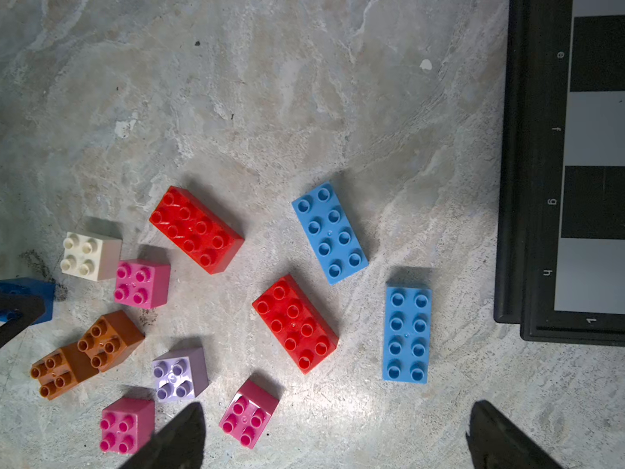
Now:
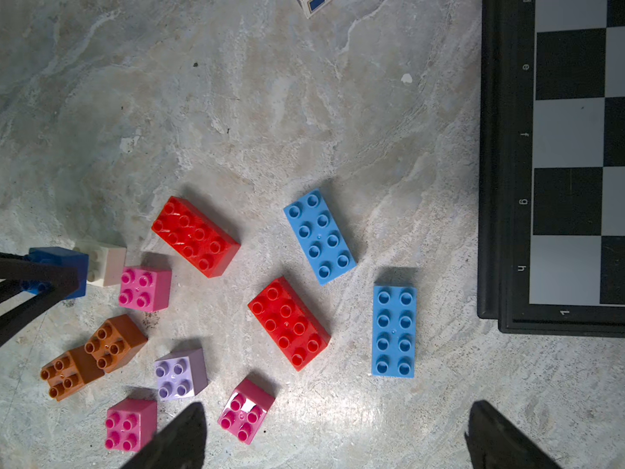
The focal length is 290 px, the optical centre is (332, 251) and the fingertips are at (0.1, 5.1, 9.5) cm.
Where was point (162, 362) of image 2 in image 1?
[160, 362]
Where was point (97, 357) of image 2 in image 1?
[91, 356]
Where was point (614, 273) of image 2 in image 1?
out of view
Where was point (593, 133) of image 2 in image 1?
out of view
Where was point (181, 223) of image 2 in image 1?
[182, 215]
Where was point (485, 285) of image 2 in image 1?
[503, 288]
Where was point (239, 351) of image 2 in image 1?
[242, 351]
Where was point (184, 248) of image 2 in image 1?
[184, 241]
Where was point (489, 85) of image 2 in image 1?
[515, 74]
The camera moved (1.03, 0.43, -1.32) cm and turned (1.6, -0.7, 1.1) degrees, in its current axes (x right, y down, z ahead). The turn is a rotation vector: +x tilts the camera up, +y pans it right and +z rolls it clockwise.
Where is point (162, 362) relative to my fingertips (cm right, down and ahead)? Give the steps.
In image 1: (160, 362)
Lens distortion: small
With the camera's turn undone = (160, 362) rotated by (-1.6, 0.7, -1.1) degrees = (165, 374)
Shift in y = 374 - 362 = 12 px
Pixels from centre = 374 - 251 = 123 px
Depth = (focal length × move down - pixels from centre × move ahead) / shift = (290 × 0.43 - 123 × (-1.32)) / 12 = (124.7 - (-162.36)) / 12 = 287.06 / 12 = 23.9 cm
Right of the camera ≈ -14.2 cm
Down from the camera ≈ 8.6 cm
From the fingertips = (right, down, depth) - fingertips = (-14.2, 8.6, 23.9) - (0.1, 5.1, 9.5) = (-14.3, 3.5, 14.4) cm
Between the fingers? no
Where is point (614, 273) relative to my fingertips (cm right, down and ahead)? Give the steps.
In image 1: out of view, so can't triangulate
Depth by eye ≈ 17.5 cm
Right of the camera = (x - centre x) × depth / focal length = (614 - 332) × 17.5 / 290 = 17.0 cm
Down from the camera = (y - centre y) × depth / focal length = (273 - 251) × 17.5 / 290 = 1.3 cm
From the fingertips = (right, down, depth) - fingertips = (17.0, 1.3, 17.5) - (0.1, 5.1, 9.5) = (16.9, -3.8, 8.0) cm
Between the fingers? no
